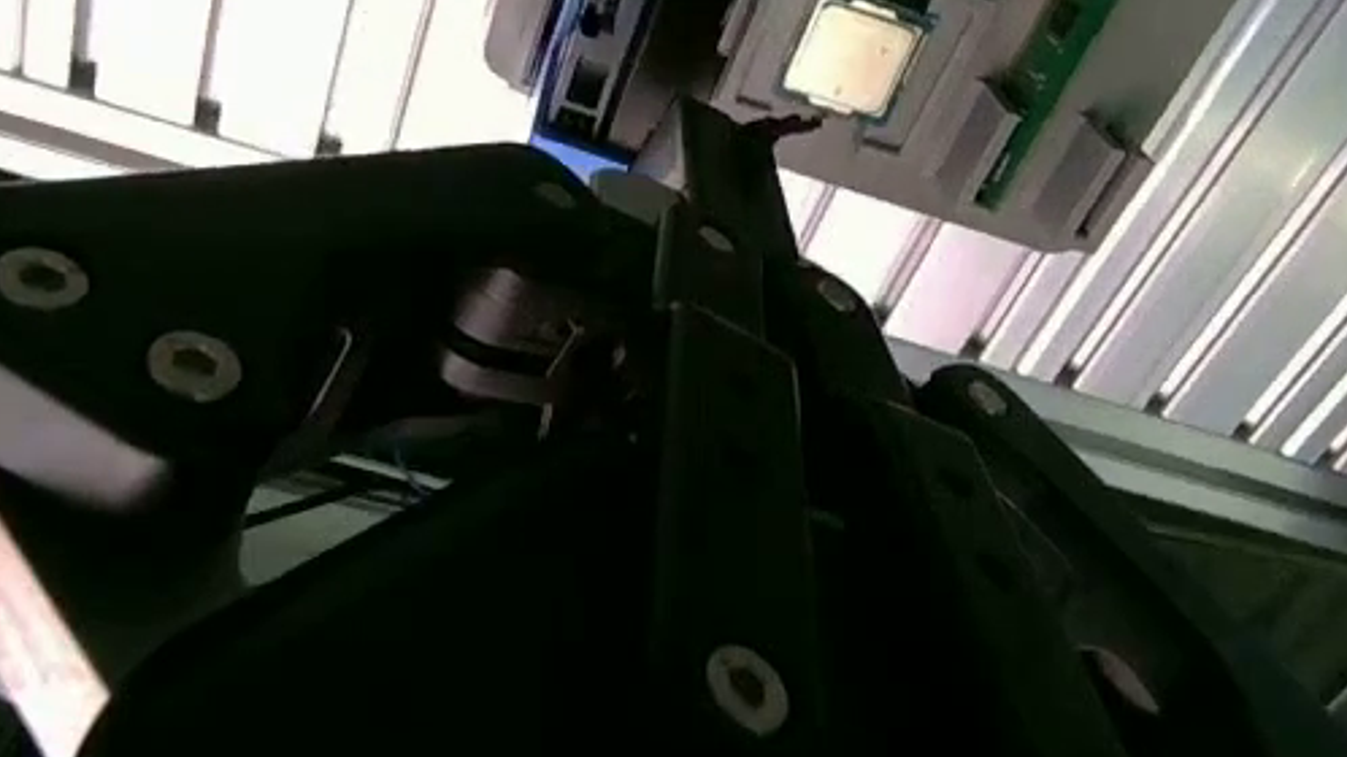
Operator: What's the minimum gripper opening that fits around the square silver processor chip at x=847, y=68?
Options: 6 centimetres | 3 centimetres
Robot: 3 centimetres
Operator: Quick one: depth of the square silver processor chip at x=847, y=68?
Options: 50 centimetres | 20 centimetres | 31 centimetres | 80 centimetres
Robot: 31 centimetres
